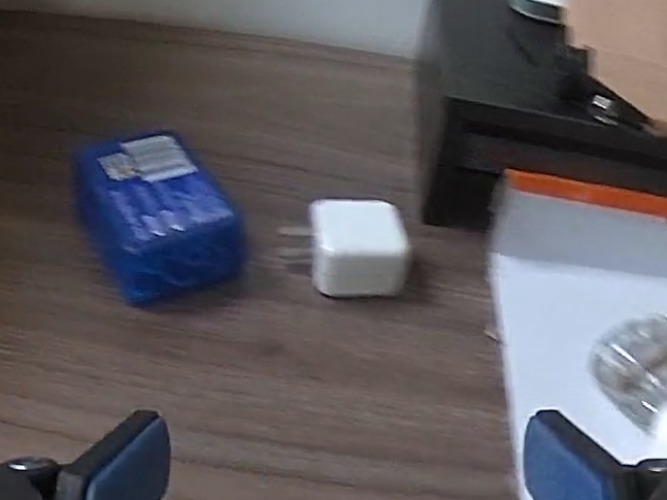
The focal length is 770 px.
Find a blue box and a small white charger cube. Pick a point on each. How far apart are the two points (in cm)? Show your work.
Blue box: at (165, 227), depth ≈ 32.1 cm
Small white charger cube: at (360, 245), depth ≈ 34.1 cm
Gap across the image ≈ 8.3 cm
Depth gap = 34.1 - 32.1 = 2.0 cm
Straight-line distance = √(gap across the image² + depth gap²) = √(8.3² + 2.0²) = 8.5 cm
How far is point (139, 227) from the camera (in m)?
0.319
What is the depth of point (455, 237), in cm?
39.8
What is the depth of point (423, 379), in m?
0.319
